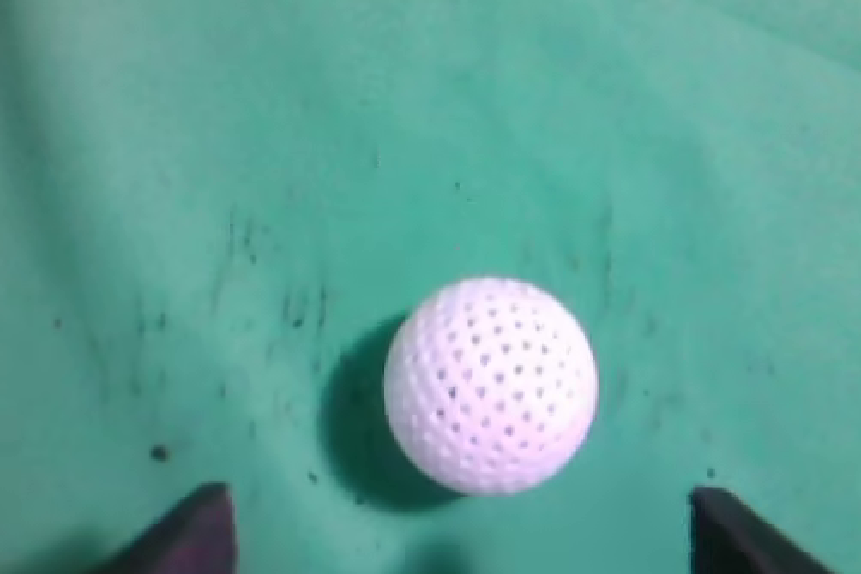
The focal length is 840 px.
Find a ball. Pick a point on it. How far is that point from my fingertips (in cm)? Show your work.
Where the fingertips would meet: pixel (455, 477), depth ~ 12.1 cm
Ball: pixel (491, 365), depth ~ 15.0 cm
Ahead = object depth - fingertip depth = 15.0 - 12.1 = 2.9 cm
Right of the fingertips ~ 0.6 cm
Down from the fingertips ~ -1.4 cm
Straight-line distance = sqrt(ahead**2 + right**2 + down**2) = sqrt(2.9**2 + 0.6**2 + (-1.4)**2) = 3.3 cm
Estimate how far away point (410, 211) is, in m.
0.183
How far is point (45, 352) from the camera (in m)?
0.181
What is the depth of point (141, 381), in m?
0.182
